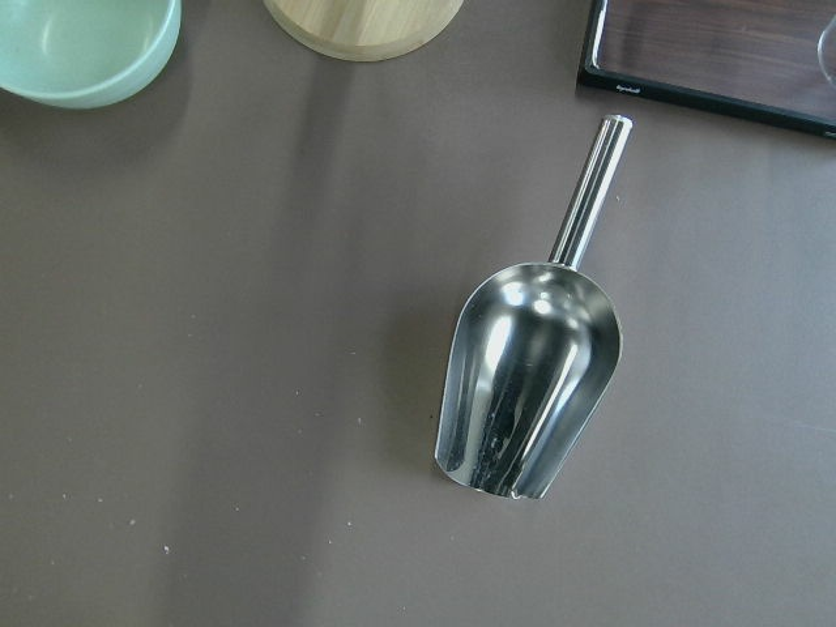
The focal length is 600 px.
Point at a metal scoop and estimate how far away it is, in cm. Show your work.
Location: (536, 352)
Edge pixels: (493, 275), (619, 338)
Size in the image = √((619 − 493)² + (338 − 275)²) = 141 px
Real size ≈ 8.2 cm
Distance = focal length × real size / size in the image = 600 × 8.2 / 141 = 34.9 cm
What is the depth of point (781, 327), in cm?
39.8
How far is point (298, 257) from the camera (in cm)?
39.4
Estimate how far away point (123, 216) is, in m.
0.393
